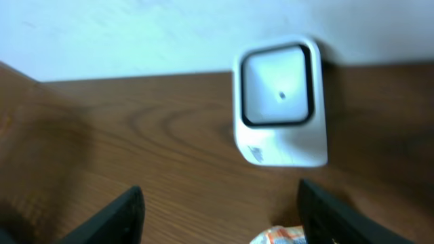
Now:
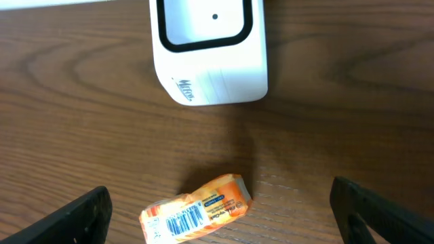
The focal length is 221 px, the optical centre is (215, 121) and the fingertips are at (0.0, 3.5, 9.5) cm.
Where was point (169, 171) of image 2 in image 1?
[239, 218]
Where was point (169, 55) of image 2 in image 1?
[247, 130]
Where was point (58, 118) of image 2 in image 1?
[153, 163]
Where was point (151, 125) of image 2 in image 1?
[225, 177]
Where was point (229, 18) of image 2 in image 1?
[294, 99]
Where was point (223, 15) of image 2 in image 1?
[289, 96]
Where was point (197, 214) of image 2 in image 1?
out of view
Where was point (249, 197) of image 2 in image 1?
out of view
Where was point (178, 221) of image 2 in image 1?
out of view
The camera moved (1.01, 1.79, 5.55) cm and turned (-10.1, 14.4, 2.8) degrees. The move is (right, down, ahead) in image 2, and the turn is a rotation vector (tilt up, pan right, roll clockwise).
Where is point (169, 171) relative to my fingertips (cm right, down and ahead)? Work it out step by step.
Same point in image 1: (239, 218)
Lens distortion: small
With the camera's turn undone = (239, 218) rotated by (10.1, -14.4, -2.8) degrees = (187, 175)
Parallax in x = 187 − 169 = 18 px
Pixels from centre = 187 − 215 = -28 px
Depth = (focal length × move right − pixels from centre × move ahead) ÷ parallax = (221 × 1.01 − (-28) × 5.55) ÷ 18 = (223.21 − (-155.4)) ÷ 18 = 378.61 ÷ 18 = 21.0 cm
Right of the camera = (x − centre x) × depth ÷ focal length = (169 − 215) × 21.0 ÷ 221 = -4.4 cm
Down from the camera = (y − centre y) × depth ÷ focal length = (171 − 121) × 21.0 ÷ 221 = 4.8 cm
Offset = (right, down, depth) − fingertips = (-4.4, 4.8, 21.0) − (0.0, 3.5, 9.5) = (-4.4, 1.3, 11.5) cm
If I closed now, would that point be between the fingertips? no
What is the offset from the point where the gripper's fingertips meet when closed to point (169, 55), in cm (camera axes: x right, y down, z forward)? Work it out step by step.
Same point in image 1: (247, 130)
Lens distortion: small
With the camera's turn undone = (247, 130) rotated by (10.1, -14.4, -2.8) degrees = (190, 90)
Parallax in y = 90 − 55 = 35 px
Pixels from centre = 90 − 121 = -31 px
Depth = (focal length × move down − pixels from centre × move ahead) ÷ parallax = (221 × 1.79 − (-31) × 5.55) ÷ 35 = (395.59 − (-172.05)) ÷ 35 = 567.64 ÷ 35 = 16.2 cm
Right of the camera = (x − centre x) × depth ÷ focal length = (169 − 215) × 16.2 ÷ 221 = -3.4 cm
Down from the camera = (y − centre y) × depth ÷ focal length = (55 − 121) × 16.2 ÷ 221 = -4.8 cm
Offset = (right, down, depth) − fingertips = (-3.4, -4.8, 16.2) − (0.0, 3.5, 9.5) = (-3.4, -8.3, 6.7) cm
If I closed now, would that point be between the fingertips? no
